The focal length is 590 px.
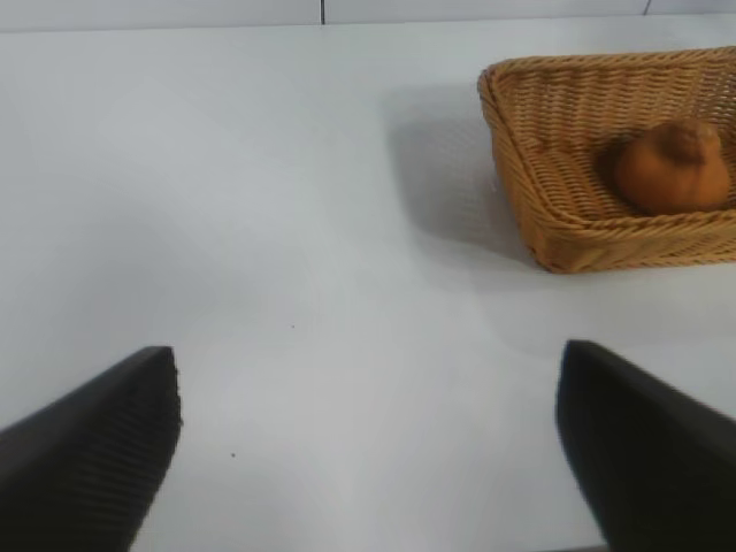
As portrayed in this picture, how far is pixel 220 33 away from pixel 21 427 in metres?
0.632

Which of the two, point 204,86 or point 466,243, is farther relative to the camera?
point 204,86

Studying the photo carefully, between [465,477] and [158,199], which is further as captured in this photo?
[158,199]

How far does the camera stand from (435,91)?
60.5 centimetres

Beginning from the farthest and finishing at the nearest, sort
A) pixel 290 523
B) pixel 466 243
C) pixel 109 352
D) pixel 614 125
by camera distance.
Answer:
pixel 614 125 > pixel 466 243 > pixel 109 352 > pixel 290 523

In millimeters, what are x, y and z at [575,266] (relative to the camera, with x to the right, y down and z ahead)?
(148, 4, 442)

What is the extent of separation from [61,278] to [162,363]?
0.375 metres

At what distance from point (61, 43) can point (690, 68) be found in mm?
603

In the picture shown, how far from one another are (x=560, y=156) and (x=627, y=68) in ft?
0.289

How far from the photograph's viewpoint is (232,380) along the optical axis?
39.6cm

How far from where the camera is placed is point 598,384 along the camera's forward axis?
106 mm

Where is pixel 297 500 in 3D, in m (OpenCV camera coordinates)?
(-0.046, 0.141, 0.350)

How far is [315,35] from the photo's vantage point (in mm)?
655

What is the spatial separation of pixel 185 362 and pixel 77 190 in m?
0.196

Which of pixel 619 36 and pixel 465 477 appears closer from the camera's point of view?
pixel 465 477

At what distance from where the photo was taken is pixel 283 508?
34.6cm

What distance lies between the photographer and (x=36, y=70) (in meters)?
0.588

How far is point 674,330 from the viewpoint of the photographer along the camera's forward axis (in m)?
0.440

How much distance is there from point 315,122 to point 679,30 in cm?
45.7

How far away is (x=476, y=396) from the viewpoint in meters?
0.398

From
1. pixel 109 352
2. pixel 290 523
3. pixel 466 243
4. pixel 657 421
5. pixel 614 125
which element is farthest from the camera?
pixel 614 125

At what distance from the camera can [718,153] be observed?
18.31 inches

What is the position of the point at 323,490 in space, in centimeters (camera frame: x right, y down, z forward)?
(-3.1, 13.7, 35.4)
